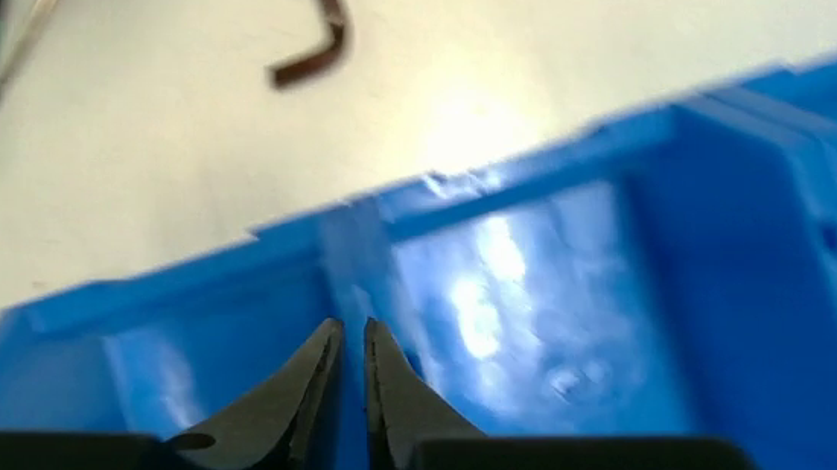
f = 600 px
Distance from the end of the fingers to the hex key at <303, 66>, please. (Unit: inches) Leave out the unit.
7.6
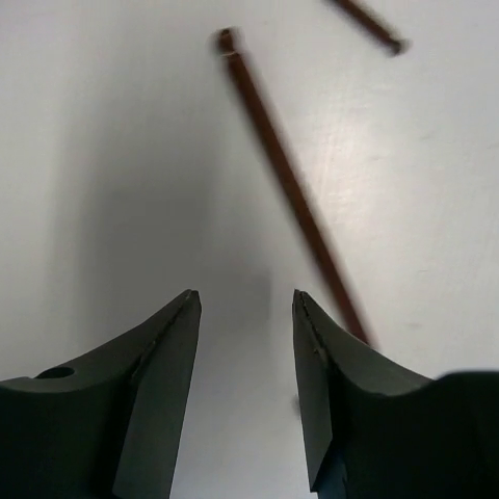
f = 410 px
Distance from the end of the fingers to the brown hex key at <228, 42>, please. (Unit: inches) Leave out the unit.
4.2
